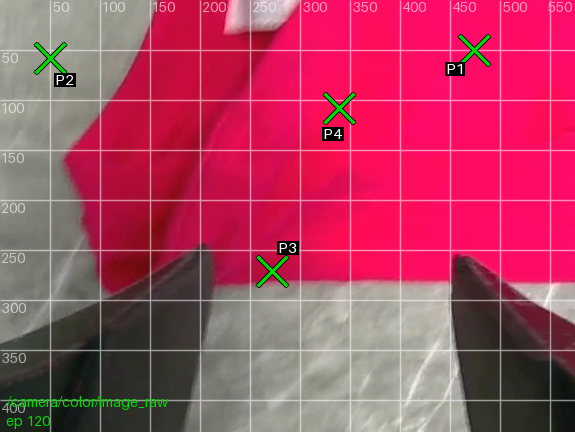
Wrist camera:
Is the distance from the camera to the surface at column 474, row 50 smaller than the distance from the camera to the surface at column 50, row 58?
No
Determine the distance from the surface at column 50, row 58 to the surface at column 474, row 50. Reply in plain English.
Straight-line distance, the surface at column 50, row 58 to the surface at column 474, row 50: 19.9 centimetres.
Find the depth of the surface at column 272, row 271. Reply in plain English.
The distance from the camera to the surface at column 272, row 271 comes out to 25.6 centimetres.
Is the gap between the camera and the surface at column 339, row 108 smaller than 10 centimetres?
No
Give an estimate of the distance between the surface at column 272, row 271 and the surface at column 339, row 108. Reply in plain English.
The direct distance between the surface at column 272, row 271 and the surface at column 339, row 108 works out to 7.7 centimetres.
